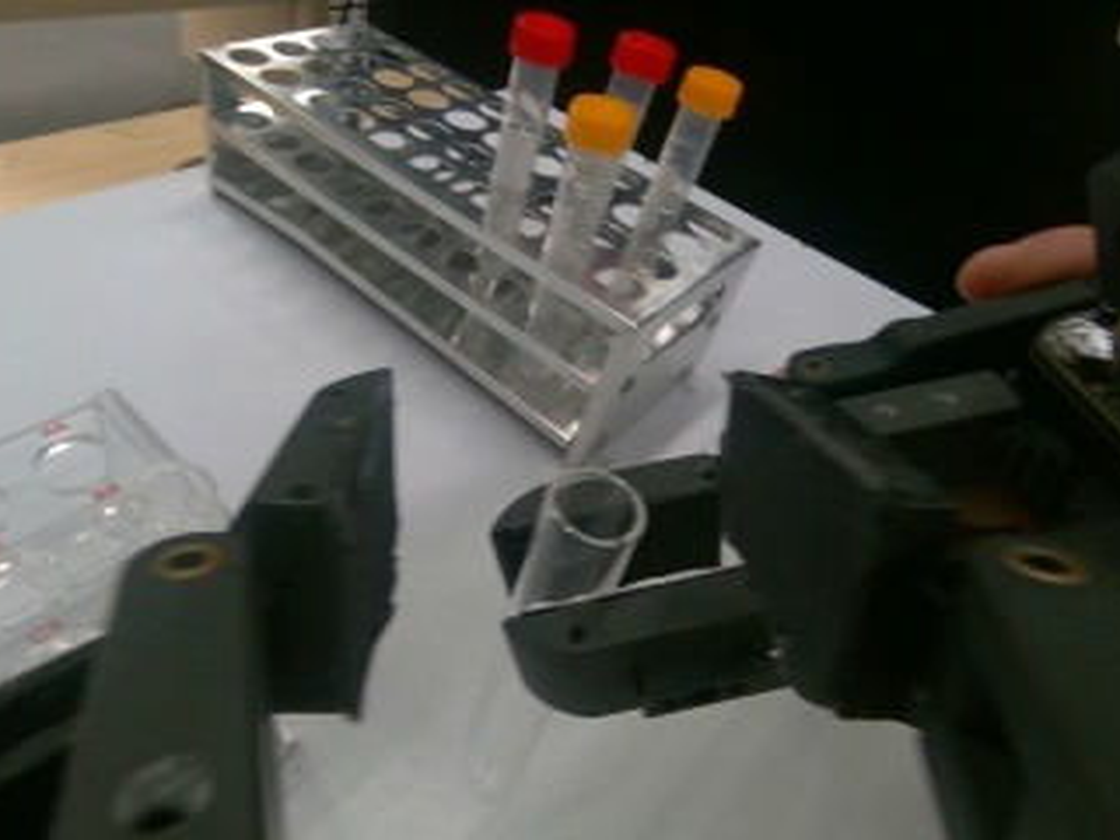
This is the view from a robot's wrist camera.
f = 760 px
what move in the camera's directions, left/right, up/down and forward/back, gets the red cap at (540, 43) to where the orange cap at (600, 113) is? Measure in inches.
right: 0.6 inches, down: 1.3 inches and back: 1.0 inches
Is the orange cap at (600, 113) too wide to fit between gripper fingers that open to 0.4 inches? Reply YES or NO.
YES
